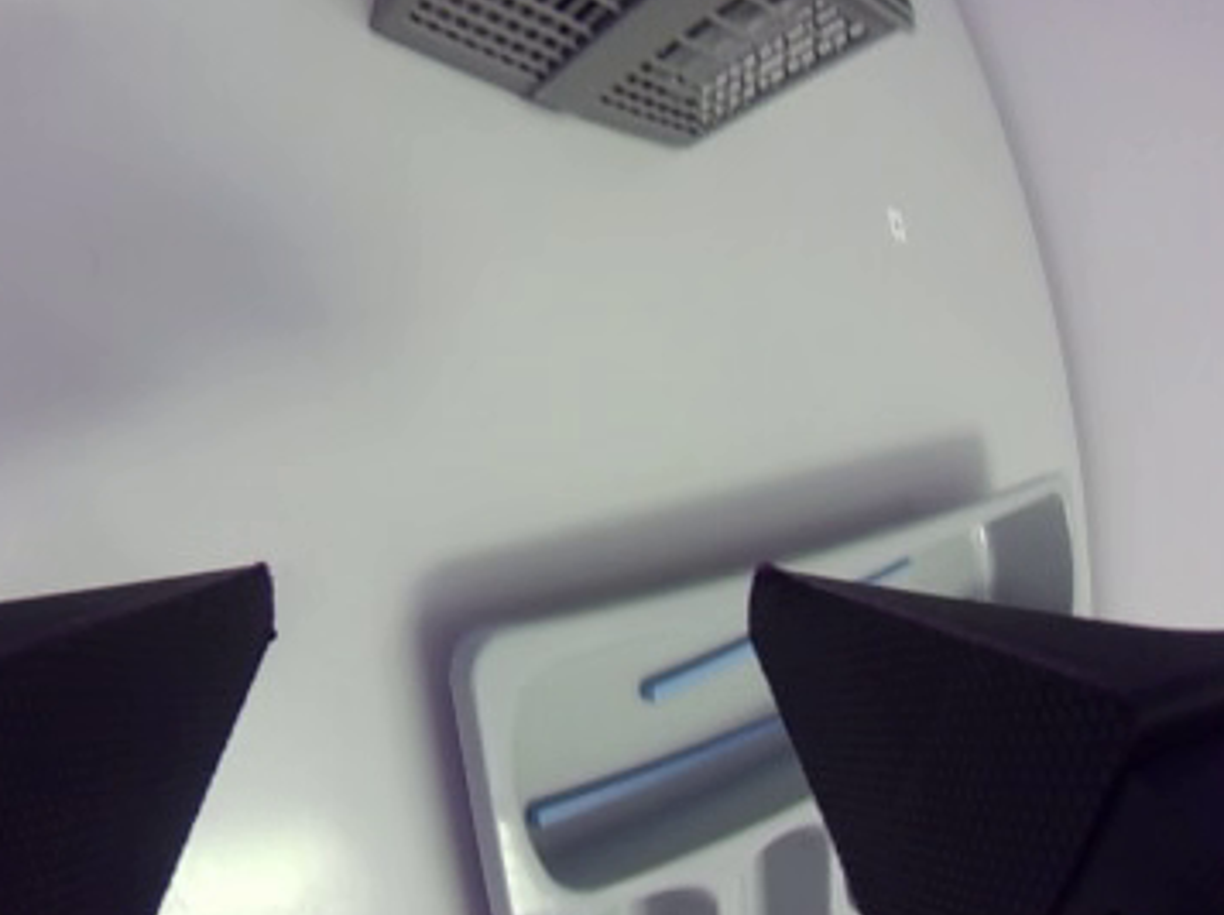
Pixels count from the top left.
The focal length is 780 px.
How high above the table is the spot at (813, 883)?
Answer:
1.5 inches
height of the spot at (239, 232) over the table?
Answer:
0.0 inches
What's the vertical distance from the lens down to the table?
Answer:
8.1 inches
